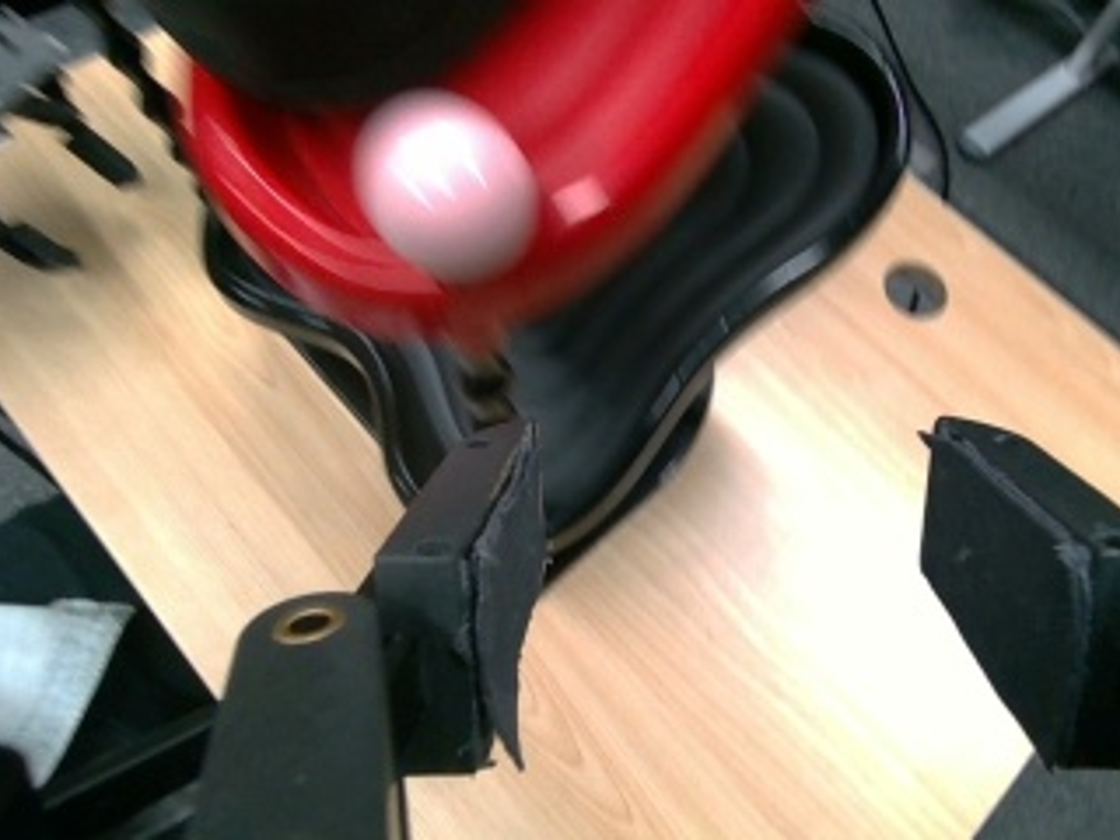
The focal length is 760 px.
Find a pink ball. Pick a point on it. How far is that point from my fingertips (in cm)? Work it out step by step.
Where the fingertips would meet: at (731, 464), depth ≈ 11.2 cm
Pink ball: at (442, 169), depth ≈ 13.7 cm
Ahead = object depth - fingertip depth = 13.7 - 11.2 = 2.5 cm
Right of the fingertips ≈ -5.0 cm
Down from the fingertips ≈ -5.2 cm
Total distance = sqrt(ahead^2 + right^2 + down^2) = sqrt(2.5^2 + (-5.0)^2 + (-5.2)^2) = 7.6 cm
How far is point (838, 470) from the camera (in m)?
0.500
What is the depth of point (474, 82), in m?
0.178
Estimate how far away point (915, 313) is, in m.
0.557
